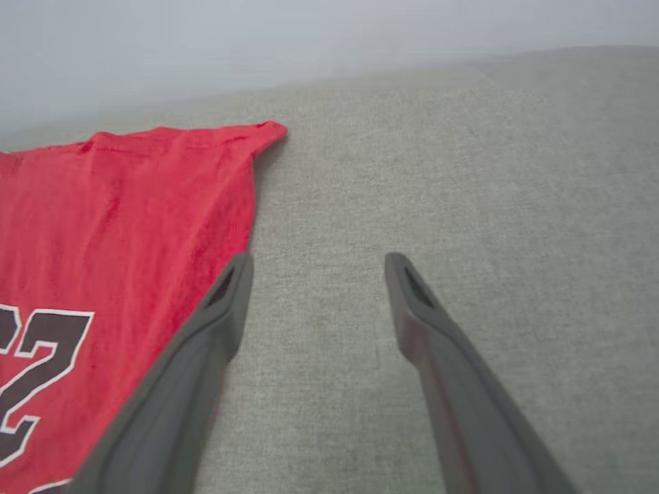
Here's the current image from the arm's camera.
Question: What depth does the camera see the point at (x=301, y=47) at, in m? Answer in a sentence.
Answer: In camera coordinates, the point at (x=301, y=47) has a depth of 0.41 m.

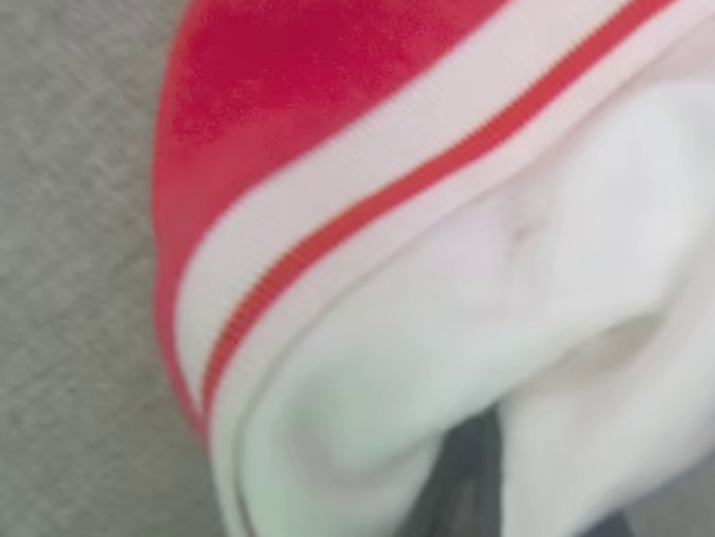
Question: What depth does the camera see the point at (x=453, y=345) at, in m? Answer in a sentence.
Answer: In camera coordinates, the point at (x=453, y=345) has a depth of 0.09 m.

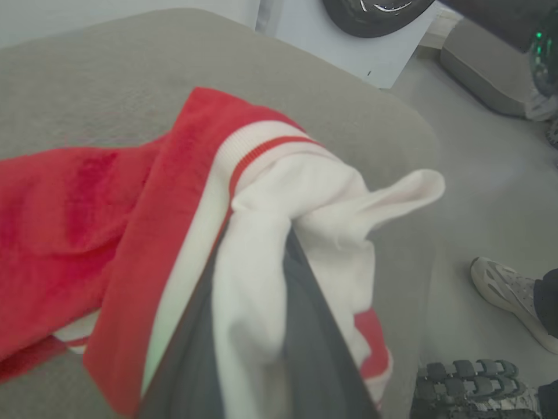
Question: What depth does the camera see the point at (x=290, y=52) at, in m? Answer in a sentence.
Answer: In camera coordinates, the point at (x=290, y=52) has a depth of 0.45 m.

